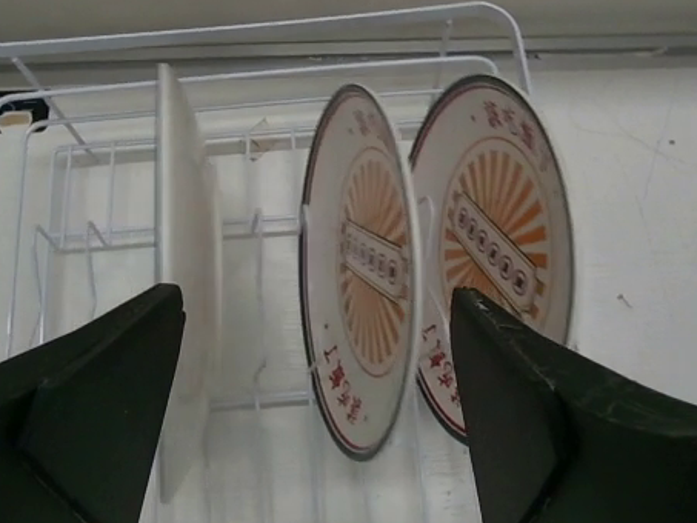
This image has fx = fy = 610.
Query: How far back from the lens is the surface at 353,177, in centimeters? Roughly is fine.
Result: Roughly 32 cm from the viewpoint.
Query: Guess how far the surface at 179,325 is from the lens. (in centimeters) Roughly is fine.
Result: 15 cm or so.
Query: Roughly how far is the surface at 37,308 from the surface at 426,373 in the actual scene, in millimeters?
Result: Close to 255 mm.
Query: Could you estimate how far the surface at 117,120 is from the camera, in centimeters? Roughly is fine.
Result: 43 cm from the camera.
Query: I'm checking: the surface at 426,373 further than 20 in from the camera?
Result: no
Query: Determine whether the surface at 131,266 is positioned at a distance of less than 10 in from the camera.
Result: no
